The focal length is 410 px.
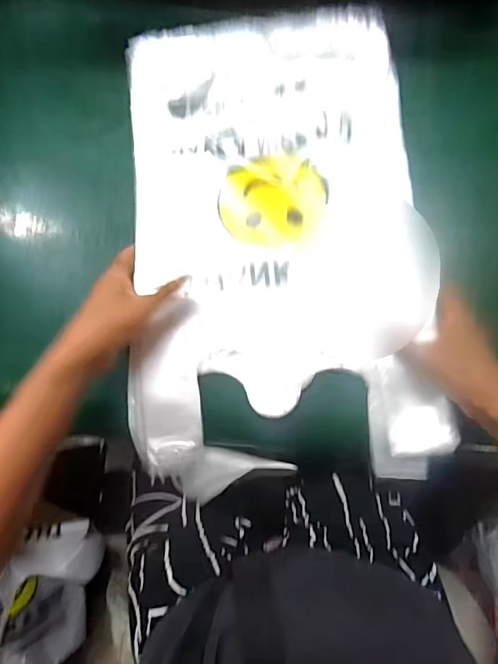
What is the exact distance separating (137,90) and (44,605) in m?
0.84

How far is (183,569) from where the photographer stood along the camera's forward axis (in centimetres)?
48.2

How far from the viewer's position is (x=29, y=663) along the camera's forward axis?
0.73 m

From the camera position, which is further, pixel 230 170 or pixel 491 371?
pixel 230 170

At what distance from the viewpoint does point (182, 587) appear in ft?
1.54

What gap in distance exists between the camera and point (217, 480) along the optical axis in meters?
0.46

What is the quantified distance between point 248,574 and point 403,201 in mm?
407

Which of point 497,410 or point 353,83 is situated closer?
point 497,410

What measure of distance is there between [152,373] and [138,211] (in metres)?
0.18

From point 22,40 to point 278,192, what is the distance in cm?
40.0

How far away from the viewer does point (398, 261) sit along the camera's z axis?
1.330ft

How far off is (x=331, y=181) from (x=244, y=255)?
0.12 m

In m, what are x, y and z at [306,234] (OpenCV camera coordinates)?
(0.061, -0.103, 0.439)

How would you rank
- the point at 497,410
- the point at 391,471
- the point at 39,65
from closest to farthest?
the point at 497,410 → the point at 391,471 → the point at 39,65

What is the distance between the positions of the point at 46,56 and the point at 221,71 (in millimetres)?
235

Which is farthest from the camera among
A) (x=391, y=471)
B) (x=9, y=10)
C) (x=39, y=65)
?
(x=9, y=10)

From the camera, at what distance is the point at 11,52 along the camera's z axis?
0.55 meters

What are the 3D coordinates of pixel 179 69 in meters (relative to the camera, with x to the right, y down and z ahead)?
(-0.076, -0.294, 0.480)

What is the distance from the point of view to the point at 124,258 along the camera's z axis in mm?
415

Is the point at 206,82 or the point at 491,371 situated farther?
the point at 206,82

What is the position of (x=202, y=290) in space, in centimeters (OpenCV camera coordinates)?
(-4.9, -4.4, 44.9)

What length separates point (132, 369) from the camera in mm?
436

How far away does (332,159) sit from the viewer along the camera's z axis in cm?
44.7
